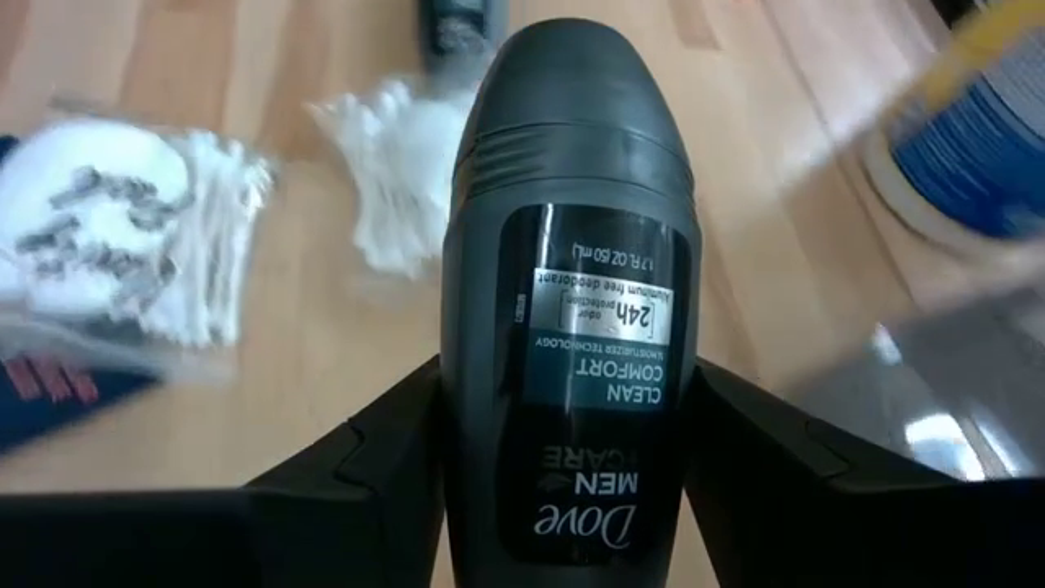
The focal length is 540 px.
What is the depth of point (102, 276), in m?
0.172
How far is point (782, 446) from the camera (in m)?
0.067
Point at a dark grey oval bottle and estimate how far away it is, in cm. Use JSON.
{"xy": [572, 247], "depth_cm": 7.7}
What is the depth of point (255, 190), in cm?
21.2
